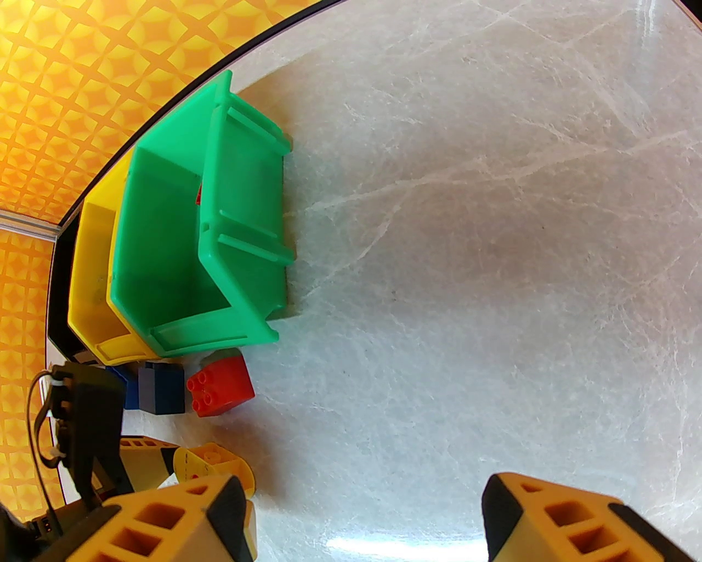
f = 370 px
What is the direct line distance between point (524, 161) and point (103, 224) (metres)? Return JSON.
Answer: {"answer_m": 0.391}
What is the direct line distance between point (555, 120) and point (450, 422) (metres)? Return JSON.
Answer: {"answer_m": 0.182}
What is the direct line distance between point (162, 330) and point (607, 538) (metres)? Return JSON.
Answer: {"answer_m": 0.266}
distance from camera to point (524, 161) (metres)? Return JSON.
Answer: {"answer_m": 0.178}
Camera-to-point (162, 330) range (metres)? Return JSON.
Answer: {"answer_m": 0.234}
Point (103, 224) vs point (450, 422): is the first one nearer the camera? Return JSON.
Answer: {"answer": false}
